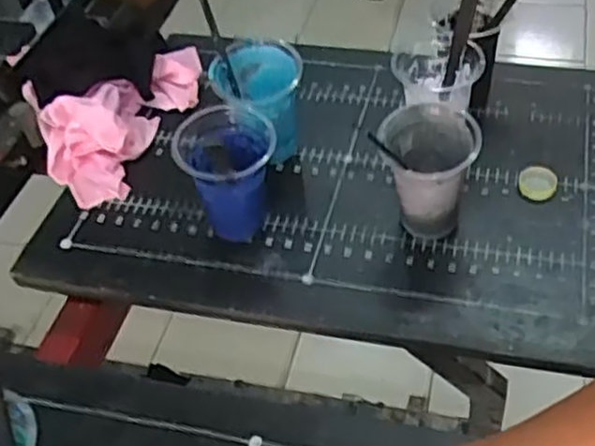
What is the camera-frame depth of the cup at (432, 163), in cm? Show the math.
Opposite edges: (426, 102), (426, 240)
Actual span across the view ≈ 12.8 cm
Apparent span = 240 − 102 = 138 px
Focal length ≈ 740 px
Distance = focal length × actual span / apparent span = 740 × 12.8 / 138 = 68.6 cm
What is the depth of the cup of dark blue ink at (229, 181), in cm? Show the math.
Opposite edges: (228, 104), (228, 241)
Actual span across the view ≈ 13.0 cm
Apparent span = 241 − 104 = 137 px
Distance = focal length × actual span / apparent span = 740 × 13.0 / 137 = 70.2 cm
